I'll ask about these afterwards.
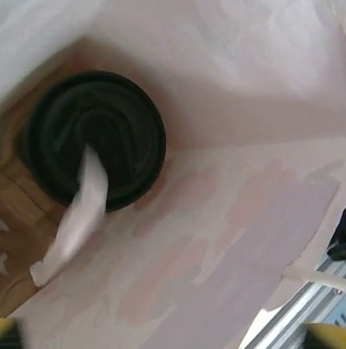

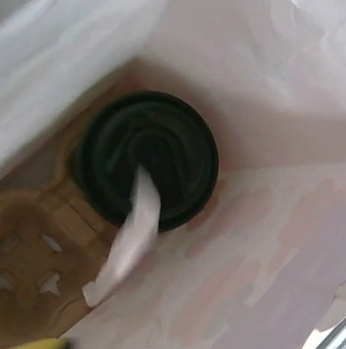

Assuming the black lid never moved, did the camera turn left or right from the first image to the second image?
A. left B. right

A

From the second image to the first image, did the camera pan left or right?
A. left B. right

B

